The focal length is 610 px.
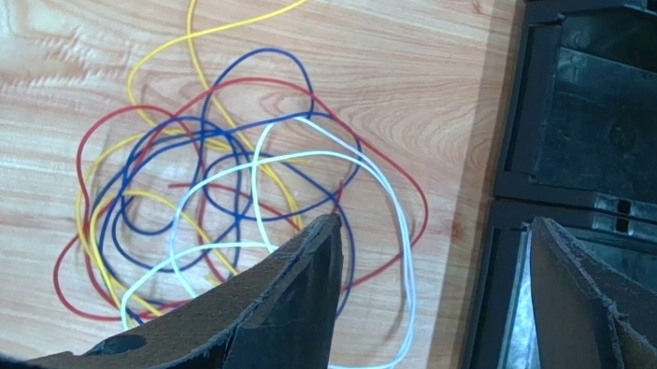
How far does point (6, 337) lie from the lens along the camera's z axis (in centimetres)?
33.8

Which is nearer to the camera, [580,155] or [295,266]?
[295,266]

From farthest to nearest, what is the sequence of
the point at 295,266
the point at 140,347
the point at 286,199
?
the point at 286,199, the point at 295,266, the point at 140,347

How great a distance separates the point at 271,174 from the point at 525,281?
0.155 m

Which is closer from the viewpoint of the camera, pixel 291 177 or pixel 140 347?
pixel 140 347

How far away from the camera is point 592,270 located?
0.329ft

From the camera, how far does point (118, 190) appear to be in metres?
0.346

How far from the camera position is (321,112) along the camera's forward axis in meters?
0.346

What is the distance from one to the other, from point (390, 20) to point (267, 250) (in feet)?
0.507

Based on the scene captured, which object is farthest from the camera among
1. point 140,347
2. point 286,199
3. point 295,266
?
point 286,199

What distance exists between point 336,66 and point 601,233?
177 mm

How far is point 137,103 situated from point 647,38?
0.292 m

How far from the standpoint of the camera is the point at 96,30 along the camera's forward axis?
1.146 ft

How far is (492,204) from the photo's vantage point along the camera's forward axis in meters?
0.337

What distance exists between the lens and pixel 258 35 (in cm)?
35.8

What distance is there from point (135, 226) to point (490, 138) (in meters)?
0.209

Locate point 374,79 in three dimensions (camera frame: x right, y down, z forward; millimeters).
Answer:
(28, -63, 363)

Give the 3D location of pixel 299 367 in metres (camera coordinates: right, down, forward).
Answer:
(-0.004, 0.031, 0.108)

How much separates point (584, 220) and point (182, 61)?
234mm

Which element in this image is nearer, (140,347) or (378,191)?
(140,347)

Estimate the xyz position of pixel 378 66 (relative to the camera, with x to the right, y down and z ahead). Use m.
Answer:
(0.030, -0.071, 0.364)

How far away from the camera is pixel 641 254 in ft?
1.201

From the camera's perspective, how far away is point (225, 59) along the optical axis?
35.5 cm
